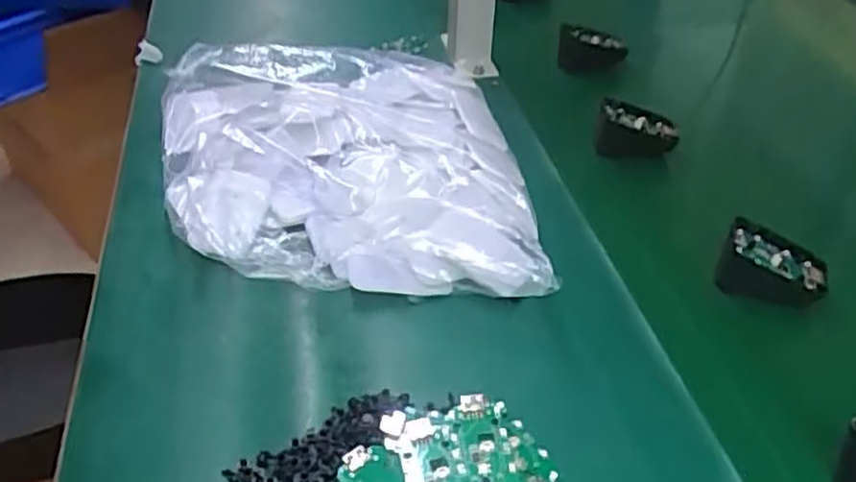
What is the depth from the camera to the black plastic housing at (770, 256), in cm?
51.7
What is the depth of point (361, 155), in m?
0.528
